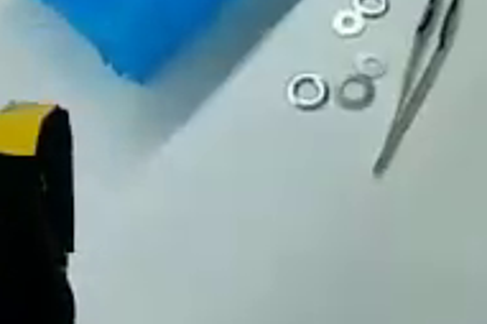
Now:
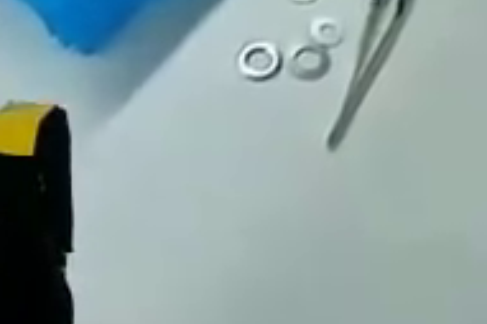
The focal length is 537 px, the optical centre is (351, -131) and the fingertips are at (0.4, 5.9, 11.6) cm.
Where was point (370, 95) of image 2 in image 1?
[413, 127]
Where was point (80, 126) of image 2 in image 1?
[131, 152]
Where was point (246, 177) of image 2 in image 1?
[292, 203]
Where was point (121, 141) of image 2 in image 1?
[169, 167]
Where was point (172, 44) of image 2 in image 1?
[222, 74]
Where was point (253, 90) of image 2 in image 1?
[301, 119]
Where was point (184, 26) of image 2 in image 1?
[234, 57]
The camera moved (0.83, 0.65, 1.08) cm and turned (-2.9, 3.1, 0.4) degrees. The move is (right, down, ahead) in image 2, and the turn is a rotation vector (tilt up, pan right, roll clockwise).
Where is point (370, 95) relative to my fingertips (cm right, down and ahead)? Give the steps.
Same point in image 1: (413, 127)
Lens distortion: too large to triangulate
Estimated depth ~ 21.4 cm
Right of the camera ~ 0.8 cm
Down from the camera ~ 9.7 cm
Offset = (right, down, depth) - fingertips = (0.8, 9.7, 21.4) - (0.4, 5.9, 11.6) = (0.4, 3.8, 9.8) cm
Between the fingers? no
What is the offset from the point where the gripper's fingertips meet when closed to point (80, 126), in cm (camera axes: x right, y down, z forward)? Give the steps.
Same point in image 1: (131, 152)
Lens distortion: too large to triangulate
Estimated depth ~ 18.5 cm
Right of the camera ~ -11.3 cm
Down from the camera ~ 10.8 cm
Offset = (right, down, depth) - fingertips = (-11.3, 10.8, 18.5) - (0.4, 5.9, 11.6) = (-11.7, 4.9, 6.9) cm
Between the fingers? no
